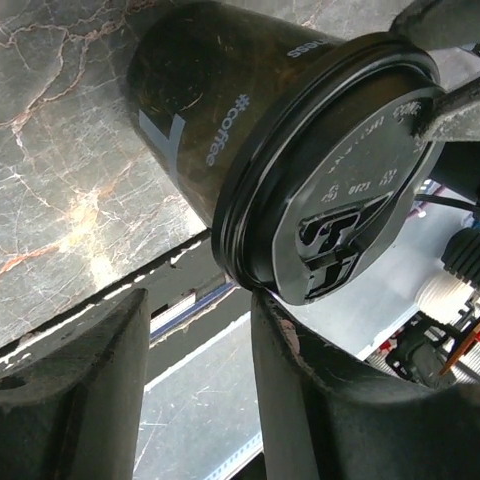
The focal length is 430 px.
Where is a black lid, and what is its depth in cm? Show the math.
Pixel: (333, 162)
Edge pixels: (268, 288), (397, 38)
Span in the image = sqrt((397 - 268)**2 + (288 - 38)**2) = 281 px
True span ~ 7.7 cm
Depth = focal length * true span / span in the image = 430 * 7.7 / 281 = 11.8 cm
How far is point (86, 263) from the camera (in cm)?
22.4
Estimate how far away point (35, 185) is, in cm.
17.9
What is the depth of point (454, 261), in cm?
70.1
